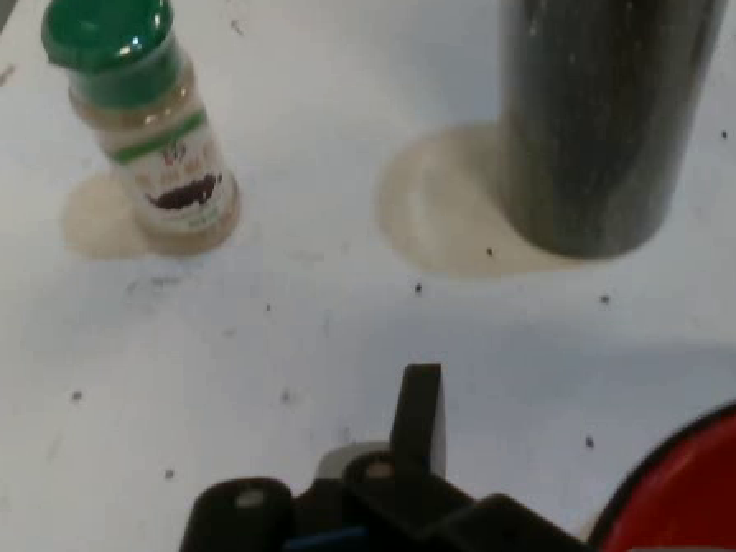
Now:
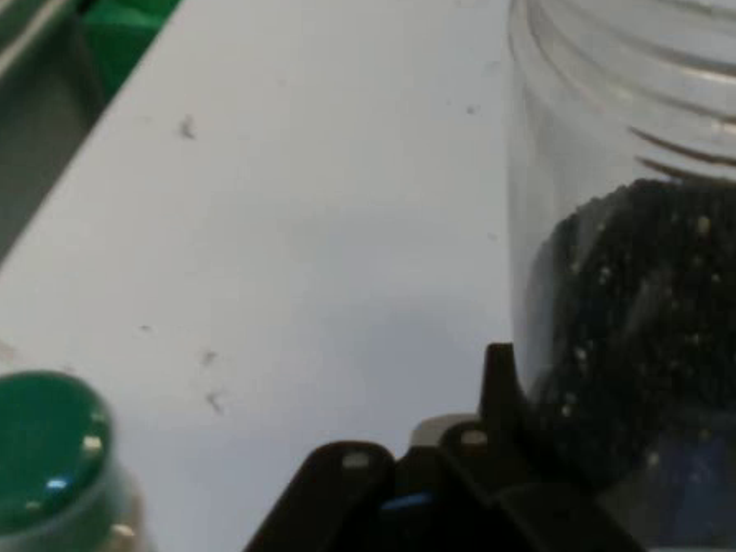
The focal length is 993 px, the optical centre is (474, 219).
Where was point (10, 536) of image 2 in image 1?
[107, 72]
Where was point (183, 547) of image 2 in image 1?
[219, 128]
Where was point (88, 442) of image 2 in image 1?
[154, 18]
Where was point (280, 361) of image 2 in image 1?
[287, 1]
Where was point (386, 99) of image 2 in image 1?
out of view
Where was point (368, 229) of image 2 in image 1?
out of view
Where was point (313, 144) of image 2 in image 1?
out of view
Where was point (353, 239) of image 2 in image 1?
out of view
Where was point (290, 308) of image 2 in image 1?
out of view
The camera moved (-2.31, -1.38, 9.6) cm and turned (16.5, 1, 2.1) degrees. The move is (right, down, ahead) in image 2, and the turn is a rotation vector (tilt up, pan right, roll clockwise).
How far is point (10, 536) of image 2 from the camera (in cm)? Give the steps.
Same point in image 1: (107, 72)
Lens distortion: small
With the camera's turn undone = (107, 72) rotated by (-16.5, -1, -2.1) degrees = (87, 374)
Shift in y = 374 − 536 = -162 px
Pixels from centre = 374 − 219 = 155 px
Depth = (focal length × move down − pixels from centre × move ahead) ÷ shift = (993 × (-1.38) − 155 × 9.6) ÷ (-162) = (-1370.34 − 1488) ÷ (-162) = -2858.34 ÷ (-162) = 17.6 cm
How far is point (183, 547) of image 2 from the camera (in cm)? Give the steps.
Same point in image 1: (219, 128)
Lens distortion: small
With the camera's turn undone = (219, 128) rotated by (-16.5, -1, -2.1) degrees = (198, 427)
Shift in y = 427 − 547 = -120 px
Pixels from centre = 427 − 219 = 208 px
Depth = (focal length × move down − pixels from centre × move ahead) ÷ shift = (993 × (-1.38) − 208 × 9.6) ÷ (-120) = (-1370.34 − 1996.8) ÷ (-120) = -3367.14 ÷ (-120) = 28.1 cm
